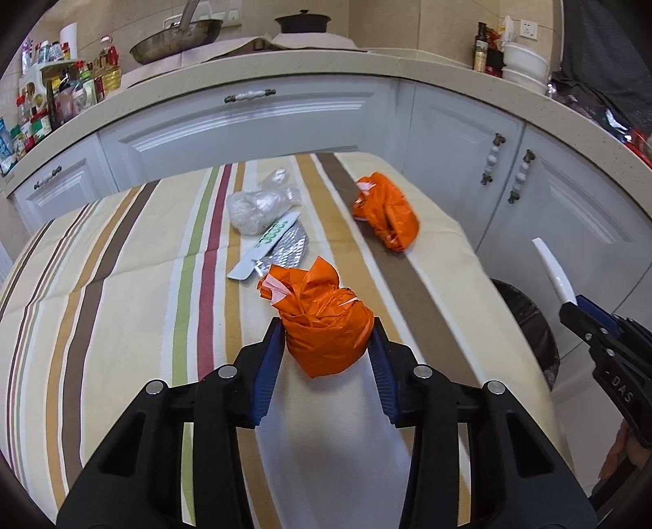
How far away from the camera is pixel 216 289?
181 millimetres

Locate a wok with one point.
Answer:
(175, 39)

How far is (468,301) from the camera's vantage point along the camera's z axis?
17.4 cm

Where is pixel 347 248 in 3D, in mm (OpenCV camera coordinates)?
(17, -13, 215)

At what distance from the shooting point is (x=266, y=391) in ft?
0.261

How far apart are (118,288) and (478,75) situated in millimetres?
653

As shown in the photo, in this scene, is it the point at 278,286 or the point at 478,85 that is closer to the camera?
the point at 278,286

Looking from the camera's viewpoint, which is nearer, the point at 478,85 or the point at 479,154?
the point at 478,85

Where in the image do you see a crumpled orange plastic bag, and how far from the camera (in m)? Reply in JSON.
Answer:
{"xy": [323, 320], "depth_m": 0.102}

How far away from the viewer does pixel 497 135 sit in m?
0.354

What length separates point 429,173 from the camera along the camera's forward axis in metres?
0.617

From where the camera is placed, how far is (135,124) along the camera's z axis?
1.271 ft

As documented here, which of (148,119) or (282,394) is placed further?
(148,119)

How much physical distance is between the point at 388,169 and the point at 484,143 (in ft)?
0.938

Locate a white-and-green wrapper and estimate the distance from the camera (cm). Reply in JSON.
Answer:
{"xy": [265, 246], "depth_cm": 20.1}

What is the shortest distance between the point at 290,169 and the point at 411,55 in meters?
0.683

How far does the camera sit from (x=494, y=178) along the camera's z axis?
1.391ft

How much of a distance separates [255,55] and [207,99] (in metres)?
0.147

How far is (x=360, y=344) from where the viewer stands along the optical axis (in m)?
0.104

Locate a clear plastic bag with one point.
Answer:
[261,203]

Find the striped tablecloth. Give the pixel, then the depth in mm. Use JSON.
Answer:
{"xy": [122, 285], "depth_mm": 179}

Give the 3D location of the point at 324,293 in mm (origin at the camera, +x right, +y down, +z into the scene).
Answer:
(-1, 14, 111)

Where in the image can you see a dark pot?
(301, 22)
